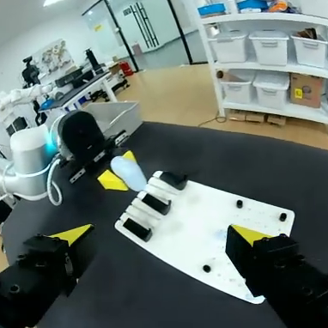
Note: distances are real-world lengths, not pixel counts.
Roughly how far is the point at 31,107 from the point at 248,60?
146.48 inches

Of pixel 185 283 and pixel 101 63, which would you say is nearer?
pixel 185 283

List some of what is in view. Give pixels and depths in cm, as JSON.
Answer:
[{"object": "board", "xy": [203, 231], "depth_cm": 27.7}]

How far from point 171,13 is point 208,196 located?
386.9 cm

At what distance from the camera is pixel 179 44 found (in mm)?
3210

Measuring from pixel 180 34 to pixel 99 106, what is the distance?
10.948 feet

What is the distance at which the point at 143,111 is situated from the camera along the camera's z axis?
244.6cm

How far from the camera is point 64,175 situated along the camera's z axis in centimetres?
54.6

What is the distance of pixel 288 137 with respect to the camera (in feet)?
4.172

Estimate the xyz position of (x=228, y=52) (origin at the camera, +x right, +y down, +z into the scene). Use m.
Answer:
(0.516, -0.903, 1.192)

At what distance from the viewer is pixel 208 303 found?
19.7 cm

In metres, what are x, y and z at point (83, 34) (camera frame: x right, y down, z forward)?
(-2.181, -3.485, 3.627)

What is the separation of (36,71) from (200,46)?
3166 millimetres

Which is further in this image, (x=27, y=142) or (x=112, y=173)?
(x=27, y=142)

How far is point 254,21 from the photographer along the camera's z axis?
118.1 cm

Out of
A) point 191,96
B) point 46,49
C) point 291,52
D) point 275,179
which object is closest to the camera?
point 275,179

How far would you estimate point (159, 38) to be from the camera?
3310mm

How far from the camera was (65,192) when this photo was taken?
0.482 m
